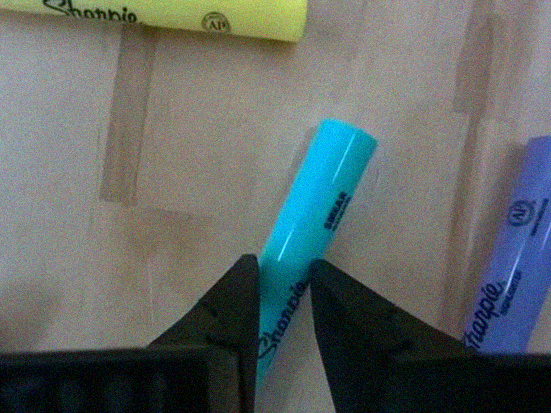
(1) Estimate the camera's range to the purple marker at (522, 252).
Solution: About 10.4cm
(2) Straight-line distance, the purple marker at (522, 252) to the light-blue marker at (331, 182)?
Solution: About 5.7cm
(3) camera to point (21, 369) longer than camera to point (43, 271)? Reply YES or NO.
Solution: NO
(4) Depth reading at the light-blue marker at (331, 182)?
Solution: About 9.6cm
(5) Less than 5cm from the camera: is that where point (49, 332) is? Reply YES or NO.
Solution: NO
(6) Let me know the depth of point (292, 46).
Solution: About 10.4cm
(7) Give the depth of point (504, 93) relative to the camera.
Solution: About 11.0cm
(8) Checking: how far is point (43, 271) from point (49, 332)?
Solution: About 1.9cm
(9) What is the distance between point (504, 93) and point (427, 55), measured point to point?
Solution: About 2.5cm
